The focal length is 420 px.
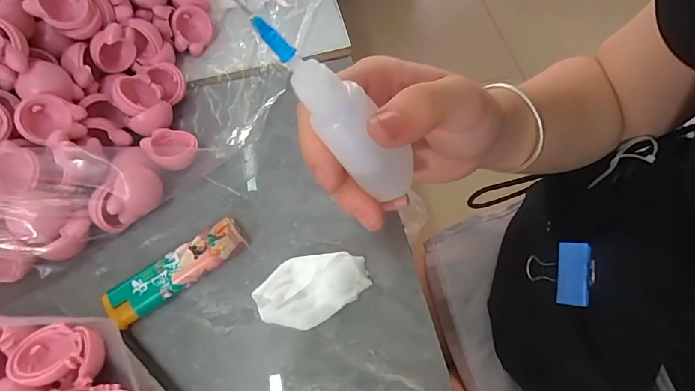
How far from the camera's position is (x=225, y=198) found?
259mm

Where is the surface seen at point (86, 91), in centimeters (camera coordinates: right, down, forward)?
(-16.9, -6.8, 27.0)

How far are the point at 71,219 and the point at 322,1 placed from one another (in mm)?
236

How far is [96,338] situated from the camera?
0.675ft

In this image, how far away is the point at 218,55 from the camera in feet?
1.03

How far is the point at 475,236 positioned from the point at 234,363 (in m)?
0.29

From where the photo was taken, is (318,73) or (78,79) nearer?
(318,73)

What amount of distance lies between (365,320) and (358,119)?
4.46 inches

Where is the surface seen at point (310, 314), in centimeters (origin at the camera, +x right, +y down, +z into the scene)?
(-1.9, 6.2, 21.6)

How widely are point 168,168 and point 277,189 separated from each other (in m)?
0.07

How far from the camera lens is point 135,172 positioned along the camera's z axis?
0.802ft

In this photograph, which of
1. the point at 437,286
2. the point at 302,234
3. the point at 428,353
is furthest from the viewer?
the point at 437,286

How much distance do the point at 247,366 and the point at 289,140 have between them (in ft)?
0.46

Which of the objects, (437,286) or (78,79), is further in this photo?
(437,286)

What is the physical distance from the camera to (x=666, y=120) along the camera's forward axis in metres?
0.31

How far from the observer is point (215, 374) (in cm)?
20.9

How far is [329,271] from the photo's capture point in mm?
224

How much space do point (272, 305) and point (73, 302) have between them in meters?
0.11

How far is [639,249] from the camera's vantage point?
292 millimetres

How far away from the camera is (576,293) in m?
0.27

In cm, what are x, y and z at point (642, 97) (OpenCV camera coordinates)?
(21.3, -7.0, 30.2)

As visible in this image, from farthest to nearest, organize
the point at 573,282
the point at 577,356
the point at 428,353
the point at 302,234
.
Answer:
the point at 577,356 > the point at 573,282 > the point at 302,234 > the point at 428,353

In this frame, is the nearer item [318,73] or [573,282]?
[318,73]
